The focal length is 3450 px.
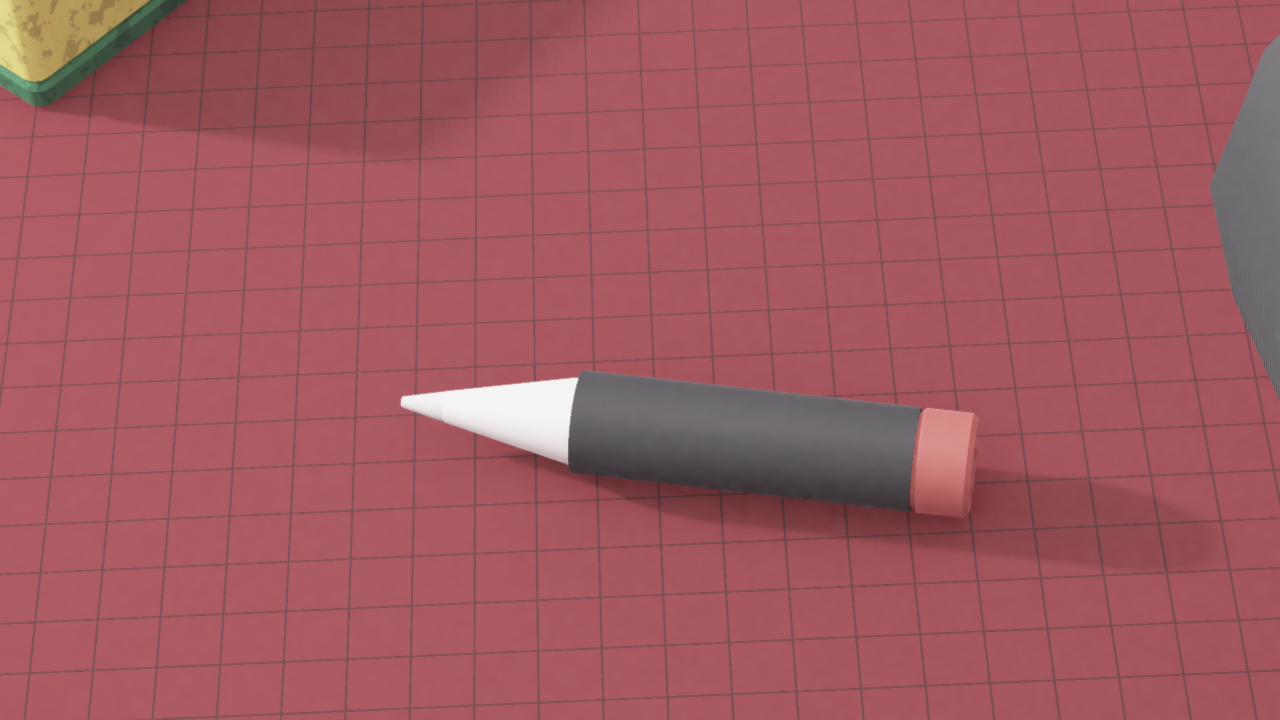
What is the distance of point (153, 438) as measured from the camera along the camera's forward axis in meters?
0.635

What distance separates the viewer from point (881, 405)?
611 mm

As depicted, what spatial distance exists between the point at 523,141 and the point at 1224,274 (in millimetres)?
139

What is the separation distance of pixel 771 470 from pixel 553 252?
78mm

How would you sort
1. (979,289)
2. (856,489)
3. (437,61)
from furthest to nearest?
(437,61)
(979,289)
(856,489)

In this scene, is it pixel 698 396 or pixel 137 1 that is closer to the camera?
pixel 698 396

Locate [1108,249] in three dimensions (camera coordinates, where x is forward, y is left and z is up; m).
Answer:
(0.658, -0.089, 0.021)

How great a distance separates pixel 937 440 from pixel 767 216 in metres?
0.080

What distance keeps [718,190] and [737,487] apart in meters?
0.081

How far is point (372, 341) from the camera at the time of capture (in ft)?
2.129

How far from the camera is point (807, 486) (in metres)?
0.609

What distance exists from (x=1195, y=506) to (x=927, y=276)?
73mm

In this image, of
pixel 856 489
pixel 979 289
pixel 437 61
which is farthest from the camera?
pixel 437 61

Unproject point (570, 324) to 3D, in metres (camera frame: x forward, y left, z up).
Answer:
(0.650, 0.013, 0.007)

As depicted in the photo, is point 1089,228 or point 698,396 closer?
point 698,396

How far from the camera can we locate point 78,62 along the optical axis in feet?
2.277

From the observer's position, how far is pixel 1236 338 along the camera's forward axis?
64.2 centimetres

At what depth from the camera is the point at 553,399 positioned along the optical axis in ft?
2.021

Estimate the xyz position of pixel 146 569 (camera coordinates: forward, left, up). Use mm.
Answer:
(615, 88, -37)

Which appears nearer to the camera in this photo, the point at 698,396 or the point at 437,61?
the point at 698,396

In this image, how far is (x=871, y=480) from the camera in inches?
23.86

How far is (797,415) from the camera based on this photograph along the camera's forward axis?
60.9 cm
